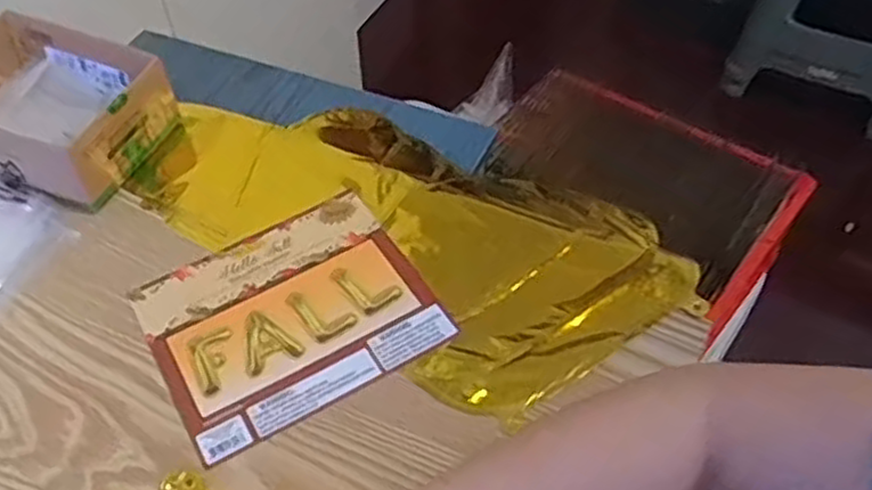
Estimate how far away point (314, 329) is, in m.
0.552
